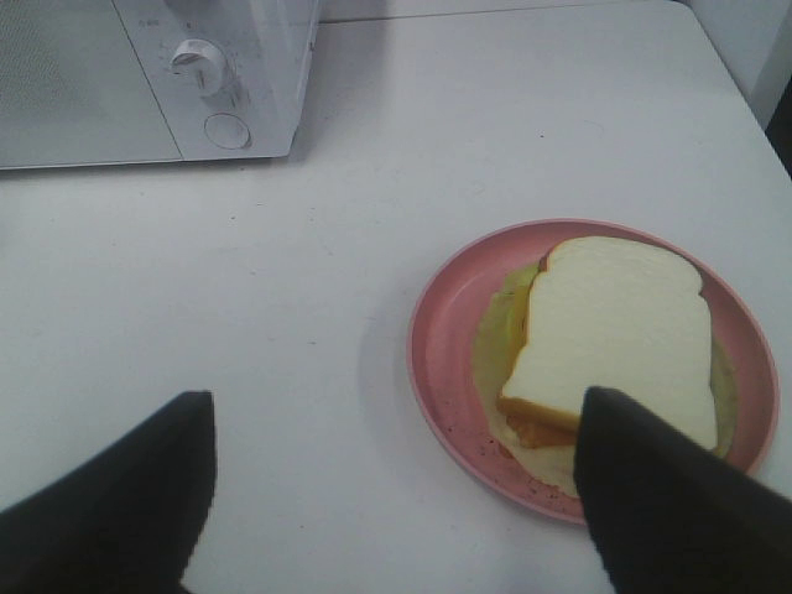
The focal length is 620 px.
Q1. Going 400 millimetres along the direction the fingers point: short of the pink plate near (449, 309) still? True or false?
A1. False

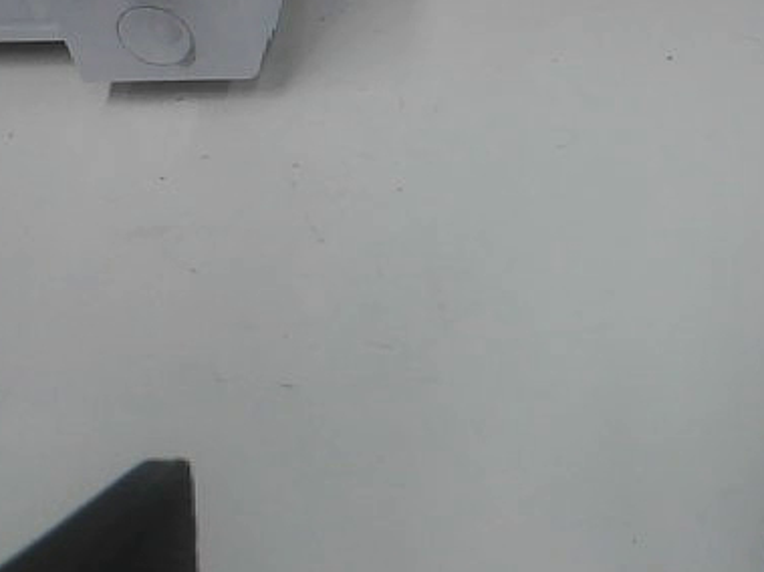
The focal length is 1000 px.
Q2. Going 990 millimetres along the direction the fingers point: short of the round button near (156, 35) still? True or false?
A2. False

